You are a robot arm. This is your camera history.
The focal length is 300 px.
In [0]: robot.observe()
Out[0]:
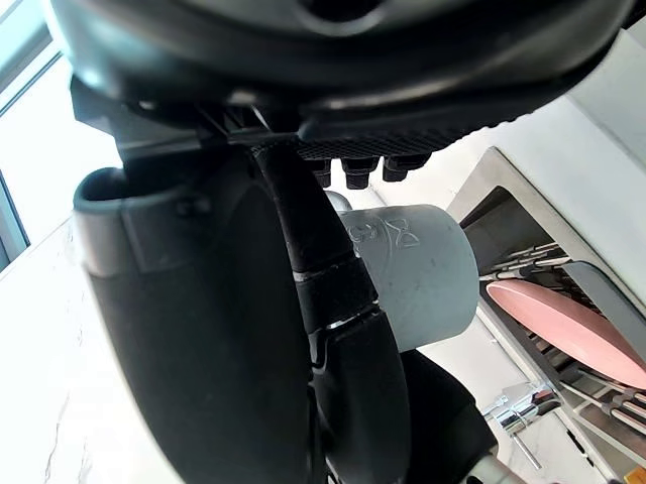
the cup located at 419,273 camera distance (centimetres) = 11.8
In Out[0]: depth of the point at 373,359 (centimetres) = 7.5
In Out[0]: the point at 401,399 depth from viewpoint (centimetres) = 8.1
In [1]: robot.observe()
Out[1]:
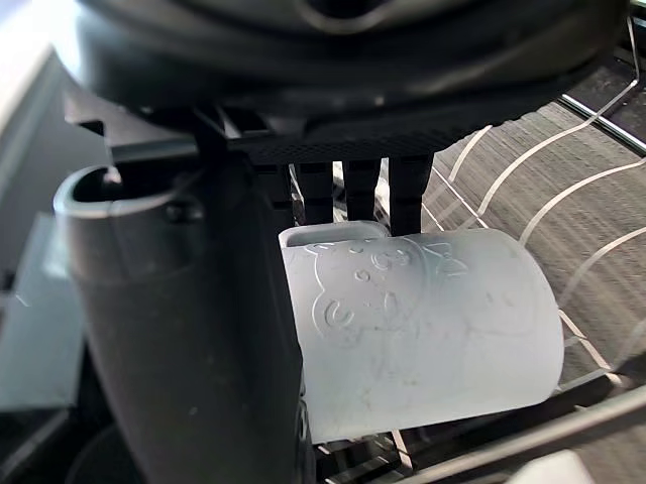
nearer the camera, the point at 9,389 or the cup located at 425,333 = cup located at 425,333
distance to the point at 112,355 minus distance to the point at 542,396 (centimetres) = -4.4
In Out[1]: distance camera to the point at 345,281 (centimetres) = 9.3
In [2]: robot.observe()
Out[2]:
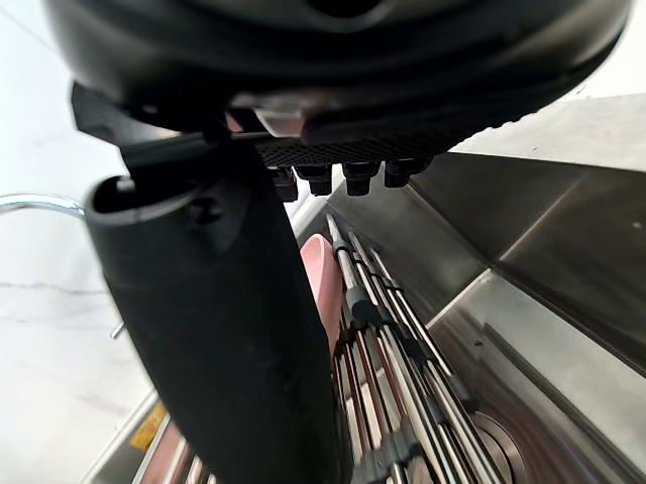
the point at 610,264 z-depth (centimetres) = 20.2
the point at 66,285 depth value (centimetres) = 47.7
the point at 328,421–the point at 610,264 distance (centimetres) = 22.7
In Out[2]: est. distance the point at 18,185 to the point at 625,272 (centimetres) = 66.0
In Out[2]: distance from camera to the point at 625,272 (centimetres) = 19.7
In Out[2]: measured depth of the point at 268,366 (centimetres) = 6.1
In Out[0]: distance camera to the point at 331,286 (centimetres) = 7.5
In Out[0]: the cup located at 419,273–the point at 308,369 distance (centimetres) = 6.4
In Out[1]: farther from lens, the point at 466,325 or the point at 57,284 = point at 57,284
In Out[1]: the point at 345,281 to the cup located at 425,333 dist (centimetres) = 2.7
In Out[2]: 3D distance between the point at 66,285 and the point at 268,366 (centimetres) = 58.0
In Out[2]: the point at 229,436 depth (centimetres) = 6.2
